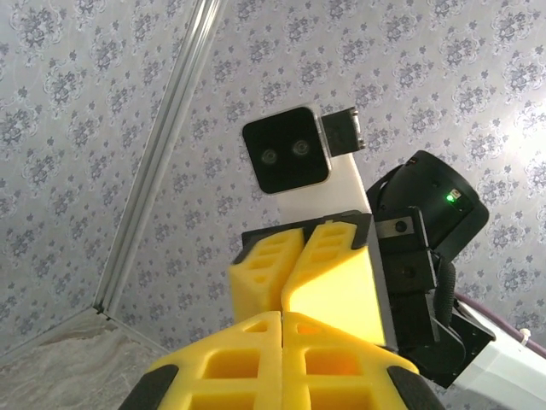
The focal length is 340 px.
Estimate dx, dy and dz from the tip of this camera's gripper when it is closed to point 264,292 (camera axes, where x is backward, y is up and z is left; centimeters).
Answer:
(-1.2, 0.8, 0.5)

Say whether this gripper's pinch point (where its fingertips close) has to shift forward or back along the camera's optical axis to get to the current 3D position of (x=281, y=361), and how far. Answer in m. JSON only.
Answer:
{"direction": "back", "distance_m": 0.028}

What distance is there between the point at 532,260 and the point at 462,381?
1.590 feet

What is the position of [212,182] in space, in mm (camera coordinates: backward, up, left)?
(-740, 51, 144)

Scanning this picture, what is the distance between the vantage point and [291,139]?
0.177m

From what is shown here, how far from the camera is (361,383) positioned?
59mm

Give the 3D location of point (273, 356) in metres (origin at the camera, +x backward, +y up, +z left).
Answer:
(-0.067, -0.030, 0.001)

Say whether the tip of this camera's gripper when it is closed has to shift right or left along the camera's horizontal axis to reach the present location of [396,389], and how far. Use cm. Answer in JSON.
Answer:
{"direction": "right", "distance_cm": 1.9}

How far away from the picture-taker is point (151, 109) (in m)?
0.682

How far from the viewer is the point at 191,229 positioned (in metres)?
0.770

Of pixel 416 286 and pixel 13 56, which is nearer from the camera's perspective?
pixel 416 286

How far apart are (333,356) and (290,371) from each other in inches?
0.55

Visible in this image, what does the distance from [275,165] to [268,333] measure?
0.118 meters

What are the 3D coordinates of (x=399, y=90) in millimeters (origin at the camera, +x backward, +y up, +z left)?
(-623, 214, -229)

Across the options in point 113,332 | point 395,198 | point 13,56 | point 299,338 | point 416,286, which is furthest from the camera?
point 113,332

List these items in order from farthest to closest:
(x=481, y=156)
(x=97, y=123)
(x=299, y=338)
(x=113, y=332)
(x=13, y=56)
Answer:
(x=113, y=332), (x=481, y=156), (x=97, y=123), (x=13, y=56), (x=299, y=338)

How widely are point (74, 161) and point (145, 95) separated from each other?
185 millimetres

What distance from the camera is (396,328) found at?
16.5cm

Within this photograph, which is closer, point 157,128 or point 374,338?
point 374,338

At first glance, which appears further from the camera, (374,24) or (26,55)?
(374,24)

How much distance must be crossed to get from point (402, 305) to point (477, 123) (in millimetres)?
566

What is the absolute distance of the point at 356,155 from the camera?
2.168ft

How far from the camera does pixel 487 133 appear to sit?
0.599 metres

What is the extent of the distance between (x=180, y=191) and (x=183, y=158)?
0.076 metres

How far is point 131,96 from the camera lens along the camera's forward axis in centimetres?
61.2

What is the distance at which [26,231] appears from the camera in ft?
1.746

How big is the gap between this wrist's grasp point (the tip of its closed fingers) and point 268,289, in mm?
16
